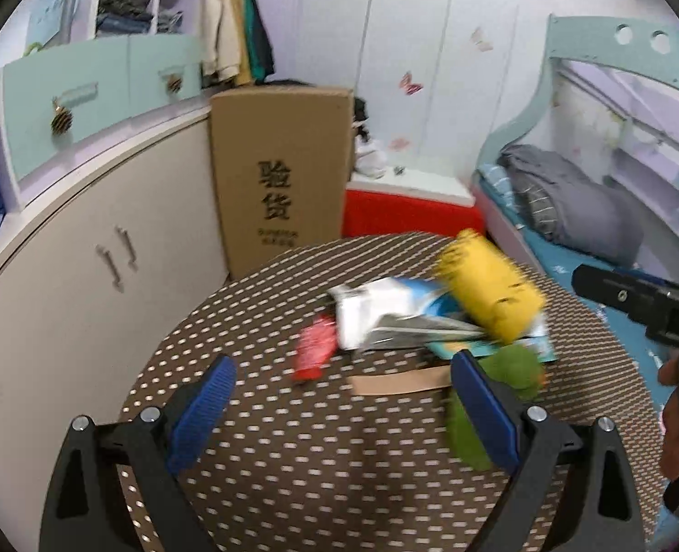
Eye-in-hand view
The camera is separated from the round brown dotted table at 267,466 by 5.7 in.
The straight-line distance between the spot at pixel 430,495 and the round brown dotted table at 267,466 is 4.2 in.
Straight-line distance, the tall cardboard box at 280,168 to the tan strip at 399,381: 31.6 in.
Measured from the camera, the closer of the tan strip at 399,381 and the tall cardboard box at 280,168 is the tan strip.
The estimated depth of the red wrapper at 315,347 from the camera is 7.6 in.
The spot at pixel 387,437 has a depth from the camera of 6.5 in.
In the depth comparison of the spot at pixel 519,112 and the spot at pixel 430,495, the closer one is the spot at pixel 430,495.
